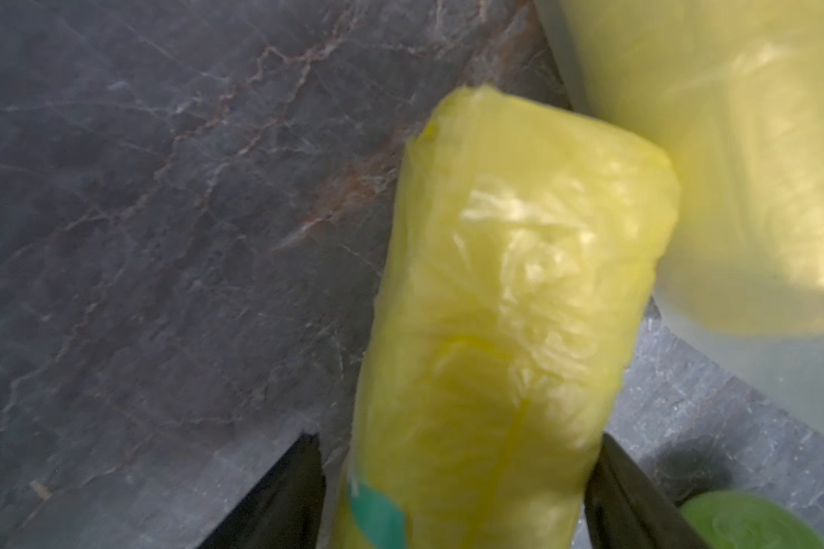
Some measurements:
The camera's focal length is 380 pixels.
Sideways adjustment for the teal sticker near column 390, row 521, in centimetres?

Left: 1.1 cm.

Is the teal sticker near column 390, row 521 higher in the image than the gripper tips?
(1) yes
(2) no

2

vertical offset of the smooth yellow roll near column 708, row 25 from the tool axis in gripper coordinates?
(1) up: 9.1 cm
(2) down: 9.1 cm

1

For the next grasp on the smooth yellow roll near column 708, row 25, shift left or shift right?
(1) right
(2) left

1

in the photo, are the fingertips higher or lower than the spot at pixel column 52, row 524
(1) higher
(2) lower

1

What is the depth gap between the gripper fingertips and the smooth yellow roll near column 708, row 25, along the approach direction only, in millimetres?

14 mm.

